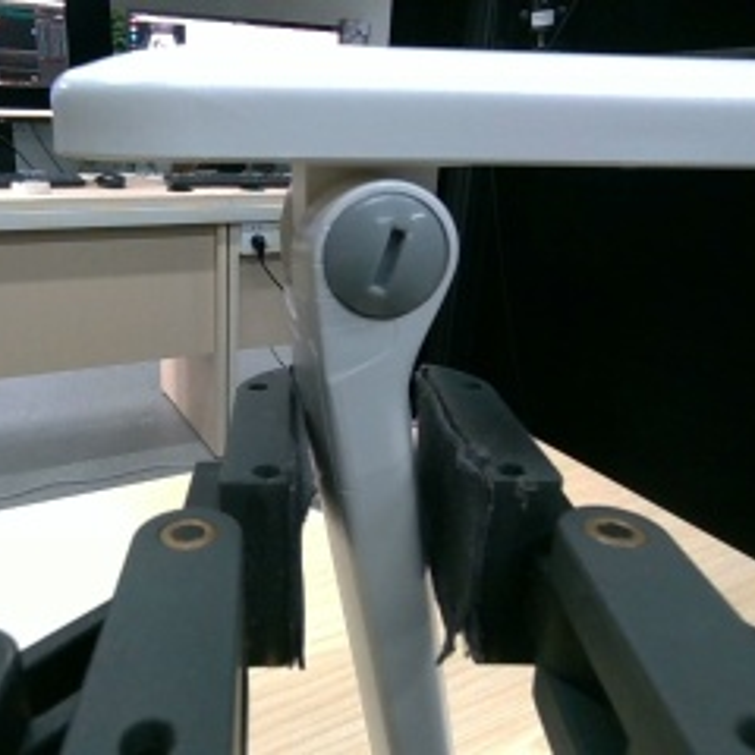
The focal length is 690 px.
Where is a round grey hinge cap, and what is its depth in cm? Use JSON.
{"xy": [385, 243], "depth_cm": 7.6}
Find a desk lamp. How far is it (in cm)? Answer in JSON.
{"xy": [366, 114], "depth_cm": 6.6}
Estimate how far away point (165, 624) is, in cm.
5.8
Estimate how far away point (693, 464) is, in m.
1.234
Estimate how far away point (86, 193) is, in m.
1.620
